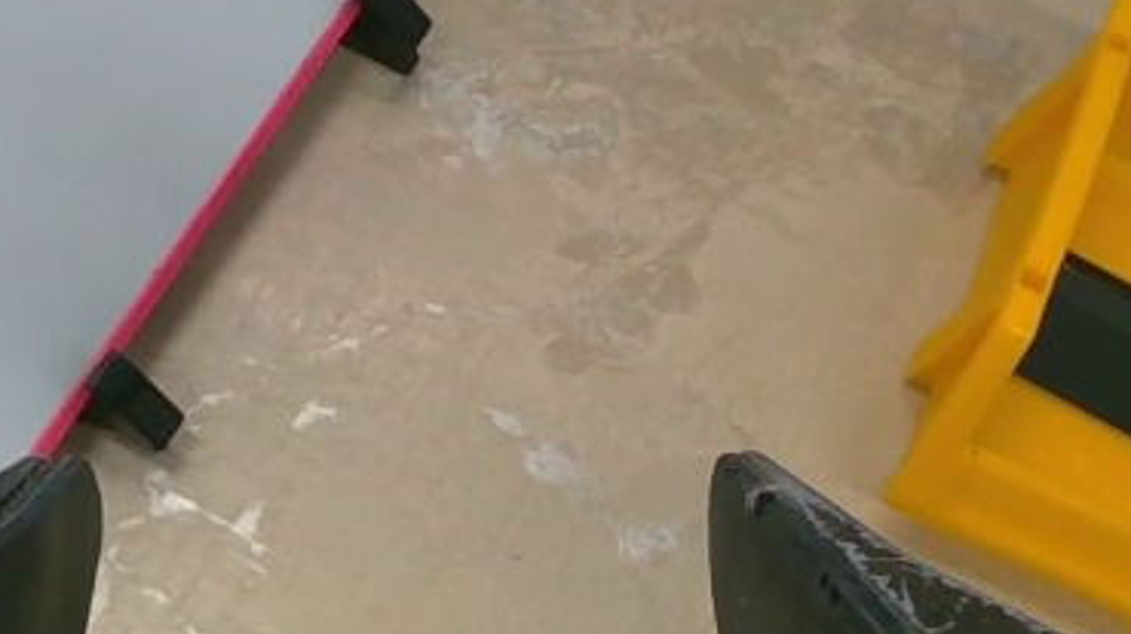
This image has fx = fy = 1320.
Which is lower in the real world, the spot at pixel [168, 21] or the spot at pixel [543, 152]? spot at pixel [543, 152]
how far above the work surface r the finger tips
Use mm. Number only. 238
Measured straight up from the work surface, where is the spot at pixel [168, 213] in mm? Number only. 36
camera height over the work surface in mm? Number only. 383
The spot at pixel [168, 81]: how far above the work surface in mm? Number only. 54
